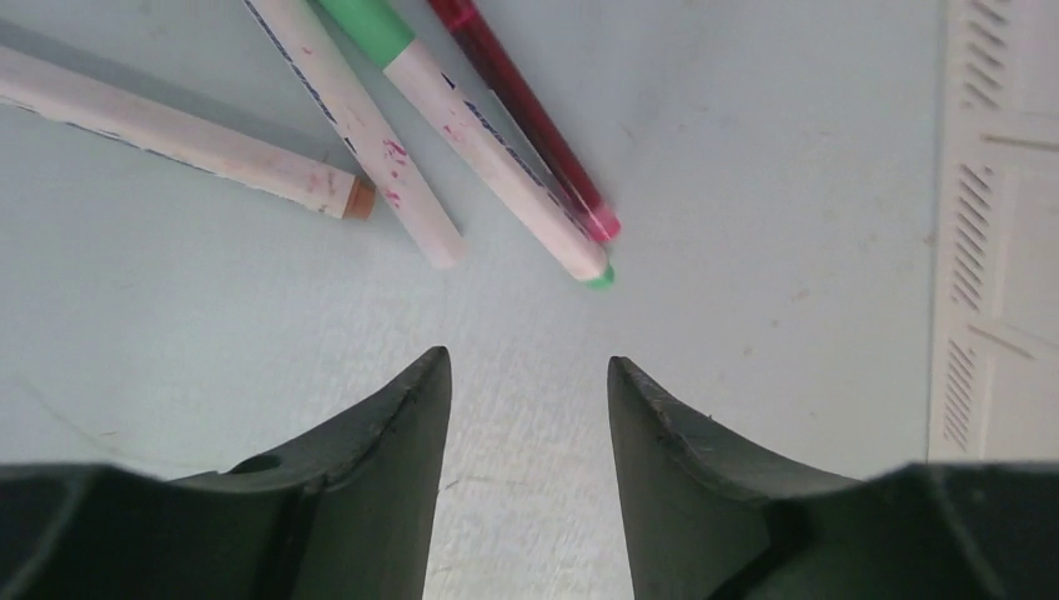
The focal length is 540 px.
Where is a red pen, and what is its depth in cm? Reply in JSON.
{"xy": [601, 230], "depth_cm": 17.2}
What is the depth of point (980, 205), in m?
0.19
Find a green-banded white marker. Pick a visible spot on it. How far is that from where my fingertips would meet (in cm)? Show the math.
Where the fingertips would meet: at (526, 366), depth ≈ 14.9 cm
Green-banded white marker: at (501, 174), depth ≈ 15.4 cm
Forward = object depth - fingertip depth = 15.4 - 14.9 = 0.5 cm
Right of the fingertips ≈ -0.7 cm
Down from the fingertips ≈ -5.4 cm
Straight-line distance = √(forward² + right² + down²) = √(0.5² + (-0.7)² + (-5.4)²) = 5.5 cm
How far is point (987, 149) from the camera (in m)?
0.18
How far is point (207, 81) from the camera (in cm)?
13.4
